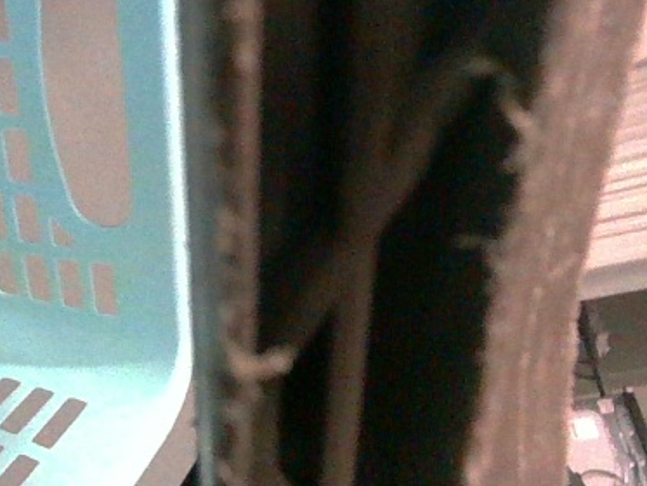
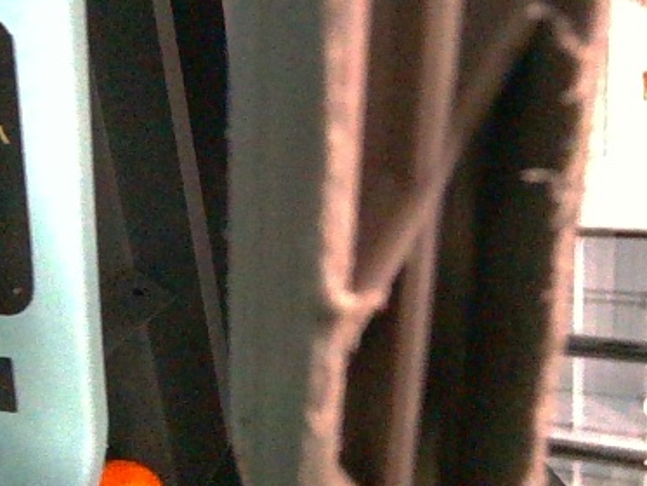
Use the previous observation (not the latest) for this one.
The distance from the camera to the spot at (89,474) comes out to 23.6 centimeters.
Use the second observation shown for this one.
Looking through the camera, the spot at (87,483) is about 25.0 centimeters away.
